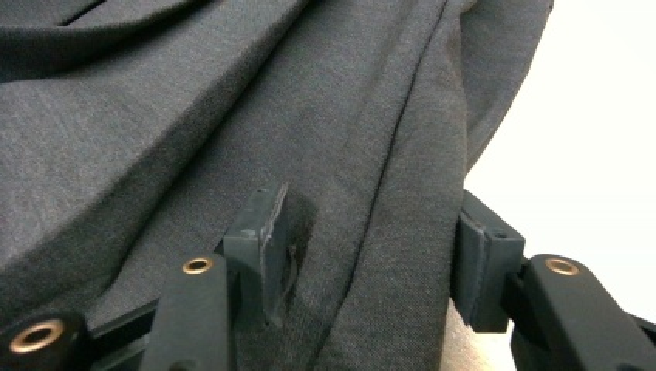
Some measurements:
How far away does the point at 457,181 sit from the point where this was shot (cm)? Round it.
9 cm
